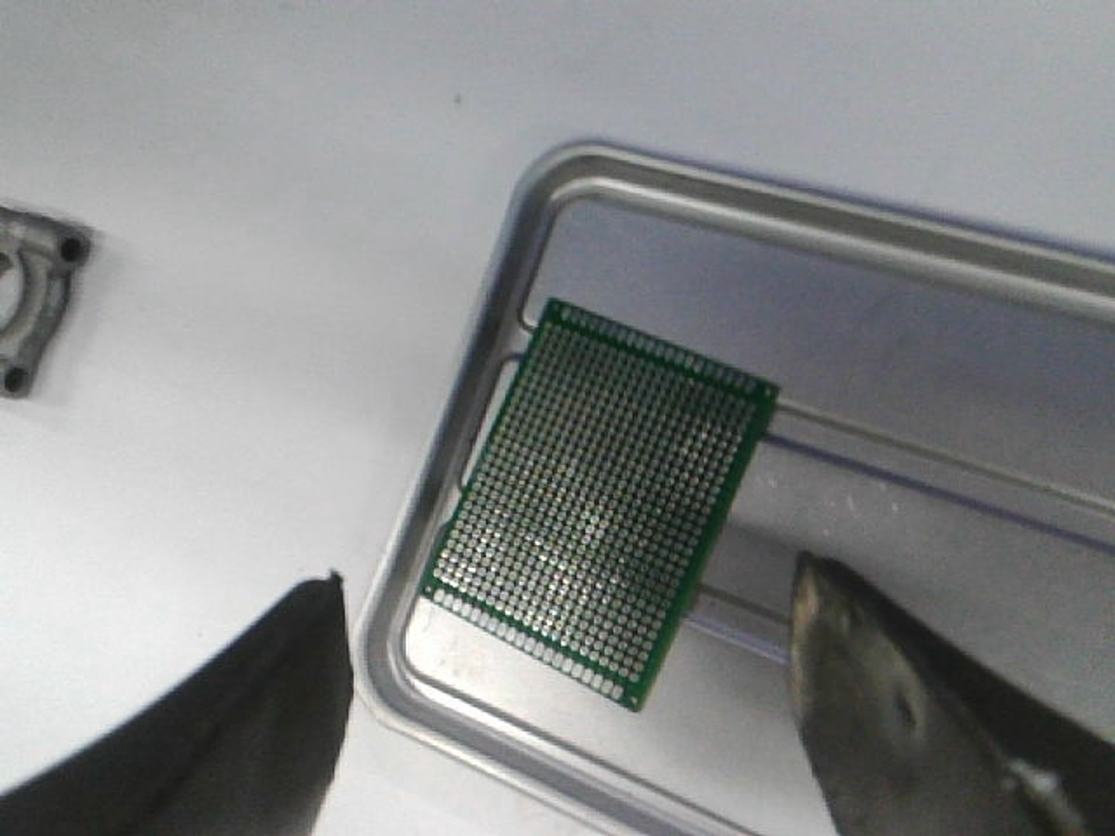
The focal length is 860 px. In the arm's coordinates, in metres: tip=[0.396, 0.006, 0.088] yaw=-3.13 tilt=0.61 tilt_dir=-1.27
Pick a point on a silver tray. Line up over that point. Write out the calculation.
Silver tray: pixel (934, 453)
Where the gripper would land: (645, 617)
Error right in the picture ≈ 0.064 m
Error up in the picture ≈ 0.033 m
Picture right, in the arm's axes = (cos(yaw), sin(yaw)) = (cos(-3.13), sin(-3.13)) = (-1.000, -0.012)
Picture up, in the arm's axes = (-sin(yaw), cos(yaw)) = (0.012, -1.000)
Move = error right × picture right + error up × picture up = 0.064 × (-1.000, -0.012) + 0.033 × (0.012, -1.000) = (-0.064, -0.034) m
Target = tip + move = (0.396, 0.006) + (-0.064, -0.034) = (0.332, -0.028) m
Distance to move = √((-0.064)² + (-0.034)²) = 0.072 m
Lined up to begin with (within 0.02 m)? 0.072 ≥ 0.02, so no
